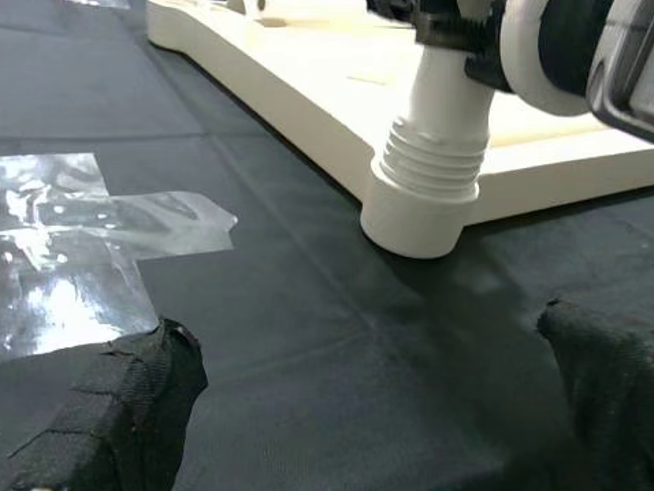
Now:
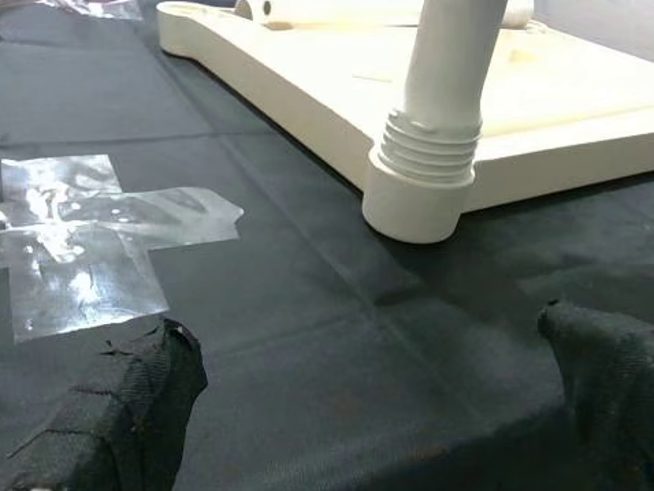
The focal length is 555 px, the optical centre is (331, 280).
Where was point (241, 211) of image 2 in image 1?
[235, 219]
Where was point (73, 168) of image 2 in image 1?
[55, 167]
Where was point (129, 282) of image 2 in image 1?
[117, 296]
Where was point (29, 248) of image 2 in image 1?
[8, 255]
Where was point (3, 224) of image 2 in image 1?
out of view
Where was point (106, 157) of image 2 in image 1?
[91, 156]
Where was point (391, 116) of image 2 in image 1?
[396, 125]
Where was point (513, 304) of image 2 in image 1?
[517, 325]
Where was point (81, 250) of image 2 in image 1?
[64, 259]
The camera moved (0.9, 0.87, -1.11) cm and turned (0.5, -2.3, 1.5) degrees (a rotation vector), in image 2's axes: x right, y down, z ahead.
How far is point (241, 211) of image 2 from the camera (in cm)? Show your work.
Same point in image 1: (235, 219)
Lens distortion: small
With the camera's turn undone = (235, 219) rotated by (-0.5, 2.3, -1.5) degrees = (256, 226)
Parallax in x = 256 − 241 = 15 px
Pixels from centre = 256 − 331 = -75 px
Depth = (focal length × move right − pixels from centre × move ahead) ÷ parallax = (555 × 0.9 − (-75) × (-1.11)) ÷ 15 = (499.5 − 83.25) ÷ 15 = 416.25 ÷ 15 = 27.8 cm
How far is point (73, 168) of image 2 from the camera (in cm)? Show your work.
Same point in image 1: (55, 167)
Lens distortion: small
With the camera's turn undone = (55, 167) rotated by (-0.5, 2.3, -1.5) degrees = (80, 181)
Parallax in y = 181 − 168 = 13 px
Pixels from centre = 181 − 280 = -99 px
Depth = (focal length × move down − pixels from centre × move ahead) ÷ parallax = (555 × 0.87 − (-99) × (-1.11)) ÷ 13 = (482.85 − 109.89) ÷ 13 = 372.96 ÷ 13 = 28.7 cm
